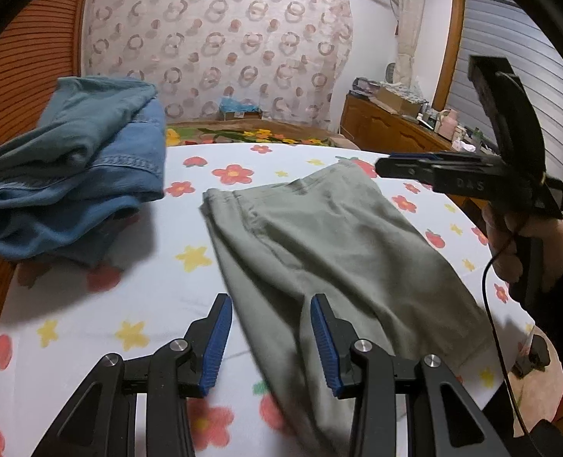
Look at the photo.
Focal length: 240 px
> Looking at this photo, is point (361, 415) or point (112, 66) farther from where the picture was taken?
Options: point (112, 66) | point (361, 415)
point (112, 66)
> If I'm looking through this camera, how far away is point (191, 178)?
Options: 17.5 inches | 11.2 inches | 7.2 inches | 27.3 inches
11.2 inches
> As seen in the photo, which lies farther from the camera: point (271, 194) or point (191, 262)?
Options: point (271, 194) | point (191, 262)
point (271, 194)
